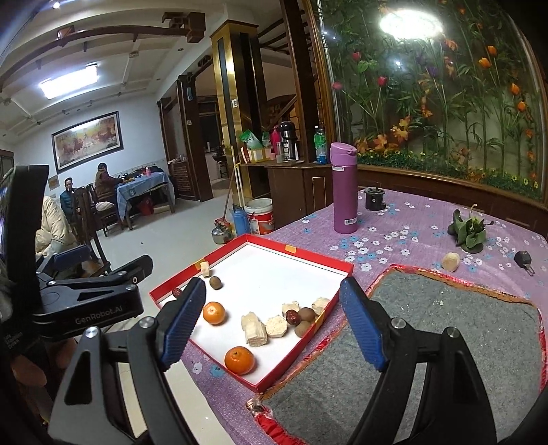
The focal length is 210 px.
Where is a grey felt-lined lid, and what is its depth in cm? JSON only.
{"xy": [425, 305], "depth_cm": 24.8}
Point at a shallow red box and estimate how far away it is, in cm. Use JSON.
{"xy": [301, 252], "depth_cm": 40.9}
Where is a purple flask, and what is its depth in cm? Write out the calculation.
Position in the image: (344, 188)
Edge pixels: (332, 188), (357, 188)
Apparent span = 357 − 332 = 25 px
True span ≈ 6.0 cm
Distance from the camera = focal length × true span / apparent span = 210 × 6.0 / 25 = 50.4 cm
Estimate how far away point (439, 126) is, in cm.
92.2
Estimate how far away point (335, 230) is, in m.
0.538
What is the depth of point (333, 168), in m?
0.472
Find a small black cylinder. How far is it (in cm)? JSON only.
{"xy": [373, 198], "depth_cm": 60.8}
